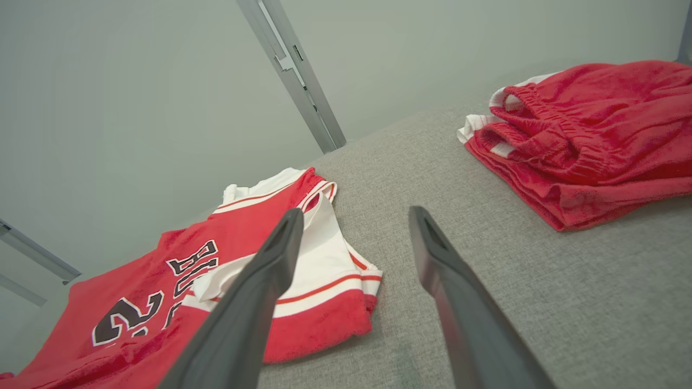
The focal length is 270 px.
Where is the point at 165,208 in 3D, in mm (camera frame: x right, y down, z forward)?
(-534, 43, 781)

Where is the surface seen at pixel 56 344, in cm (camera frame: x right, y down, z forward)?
(-33.6, 17.5, 28.8)

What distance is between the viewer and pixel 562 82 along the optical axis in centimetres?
23.0

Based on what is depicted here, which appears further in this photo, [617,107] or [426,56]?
[426,56]

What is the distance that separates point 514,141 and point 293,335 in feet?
0.676

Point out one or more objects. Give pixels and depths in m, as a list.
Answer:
- jersey (135, 302): 0.286 m

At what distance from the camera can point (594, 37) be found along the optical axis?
62.7 centimetres

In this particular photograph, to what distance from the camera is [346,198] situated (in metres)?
0.285

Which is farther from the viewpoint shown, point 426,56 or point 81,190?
point 81,190

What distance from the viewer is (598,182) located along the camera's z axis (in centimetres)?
15.8

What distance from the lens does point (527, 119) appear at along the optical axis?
22.3 cm

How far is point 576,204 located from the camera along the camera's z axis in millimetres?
155

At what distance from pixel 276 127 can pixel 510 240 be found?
2.021 ft

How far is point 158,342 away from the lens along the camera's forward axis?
223 mm

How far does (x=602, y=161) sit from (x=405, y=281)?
0.461 feet

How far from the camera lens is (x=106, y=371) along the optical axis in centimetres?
22.2

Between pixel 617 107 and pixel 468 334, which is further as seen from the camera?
pixel 617 107

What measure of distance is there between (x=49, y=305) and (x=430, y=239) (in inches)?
27.19
